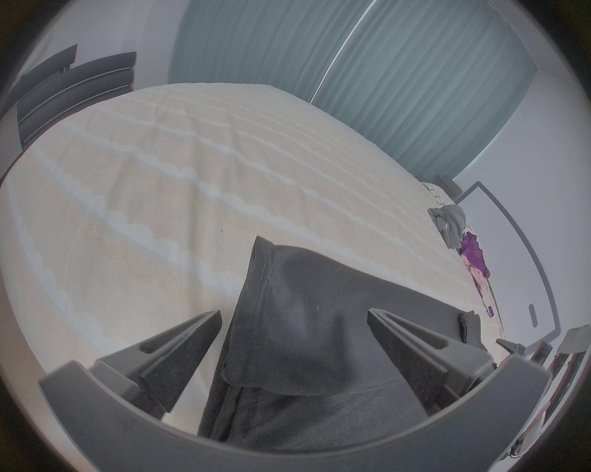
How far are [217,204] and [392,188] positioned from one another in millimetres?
511

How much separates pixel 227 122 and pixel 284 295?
0.30 m

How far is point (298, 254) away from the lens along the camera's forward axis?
0.12m

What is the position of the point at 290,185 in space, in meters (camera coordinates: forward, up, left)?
(0.203, 0.067, 0.006)

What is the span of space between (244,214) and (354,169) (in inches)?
12.73

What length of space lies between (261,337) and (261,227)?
0.09 metres

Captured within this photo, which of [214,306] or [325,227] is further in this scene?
[325,227]

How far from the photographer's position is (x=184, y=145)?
0.522 feet

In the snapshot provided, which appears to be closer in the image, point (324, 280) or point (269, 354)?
point (269, 354)

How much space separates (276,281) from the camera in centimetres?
10.0

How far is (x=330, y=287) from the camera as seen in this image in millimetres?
122

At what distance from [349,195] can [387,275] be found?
14.6 centimetres

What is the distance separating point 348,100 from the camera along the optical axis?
1.05m

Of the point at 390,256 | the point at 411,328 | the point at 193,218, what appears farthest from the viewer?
the point at 390,256

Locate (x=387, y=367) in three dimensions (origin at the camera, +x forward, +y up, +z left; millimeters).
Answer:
(110, -123, -86)

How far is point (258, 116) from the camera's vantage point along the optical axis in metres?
0.32

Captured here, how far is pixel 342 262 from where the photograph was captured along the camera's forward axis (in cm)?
16.6

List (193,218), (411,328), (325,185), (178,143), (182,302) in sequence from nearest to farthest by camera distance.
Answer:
1. (411,328)
2. (182,302)
3. (193,218)
4. (178,143)
5. (325,185)

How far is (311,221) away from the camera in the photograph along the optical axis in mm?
180

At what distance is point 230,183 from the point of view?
0.16 m

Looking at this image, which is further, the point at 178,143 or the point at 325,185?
the point at 325,185

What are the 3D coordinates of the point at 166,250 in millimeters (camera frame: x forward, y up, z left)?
(96, -10, 92)

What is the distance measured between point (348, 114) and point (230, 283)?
1.60 meters
